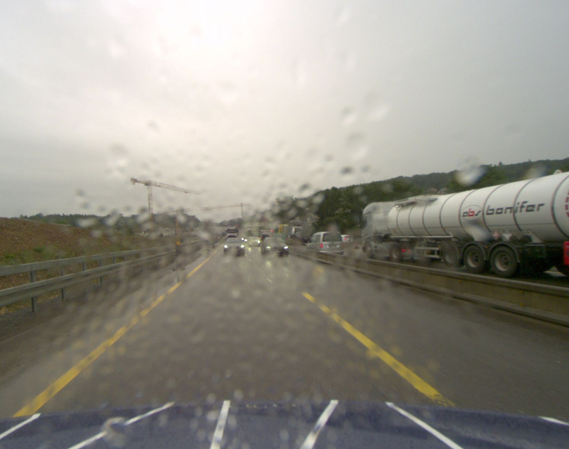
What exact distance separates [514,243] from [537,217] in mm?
1696

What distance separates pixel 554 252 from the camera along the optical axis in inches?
414

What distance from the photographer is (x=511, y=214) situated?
12014 mm

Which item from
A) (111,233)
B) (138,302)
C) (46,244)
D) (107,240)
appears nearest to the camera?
(138,302)

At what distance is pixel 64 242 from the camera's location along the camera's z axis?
65.3 feet

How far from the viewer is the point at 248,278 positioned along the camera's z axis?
12455mm

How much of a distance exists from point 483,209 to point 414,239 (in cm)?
553

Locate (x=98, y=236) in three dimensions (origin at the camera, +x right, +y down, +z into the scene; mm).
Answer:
(-17678, 1078, 27268)

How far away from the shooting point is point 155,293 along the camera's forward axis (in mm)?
9374

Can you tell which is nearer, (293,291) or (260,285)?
(293,291)

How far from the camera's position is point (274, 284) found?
11058 mm

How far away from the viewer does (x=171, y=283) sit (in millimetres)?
11426

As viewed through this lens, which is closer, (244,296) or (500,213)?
(244,296)

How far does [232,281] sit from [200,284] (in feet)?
4.14

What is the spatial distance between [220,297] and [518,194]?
10300mm

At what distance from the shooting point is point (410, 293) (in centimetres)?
960

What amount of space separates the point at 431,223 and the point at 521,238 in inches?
174

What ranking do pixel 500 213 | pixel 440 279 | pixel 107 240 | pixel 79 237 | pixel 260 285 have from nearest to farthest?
pixel 440 279
pixel 260 285
pixel 500 213
pixel 79 237
pixel 107 240

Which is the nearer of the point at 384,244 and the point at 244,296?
the point at 244,296

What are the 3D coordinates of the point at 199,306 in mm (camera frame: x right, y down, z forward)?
(-2132, 2016, 7480)

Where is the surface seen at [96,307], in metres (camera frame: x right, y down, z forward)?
(-4.88, 2.13, 7.35)

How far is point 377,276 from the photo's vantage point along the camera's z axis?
11889 mm

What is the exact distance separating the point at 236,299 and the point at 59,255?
15127 mm
